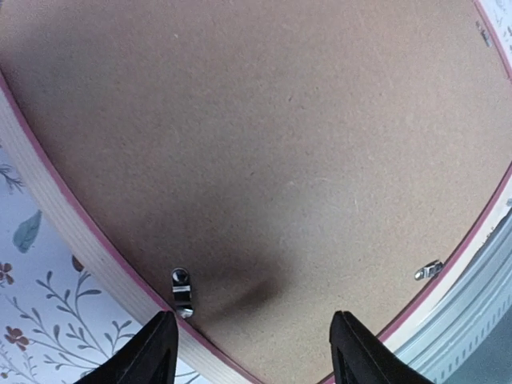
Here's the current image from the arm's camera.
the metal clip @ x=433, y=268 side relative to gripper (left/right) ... Right
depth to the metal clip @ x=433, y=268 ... 6 inches
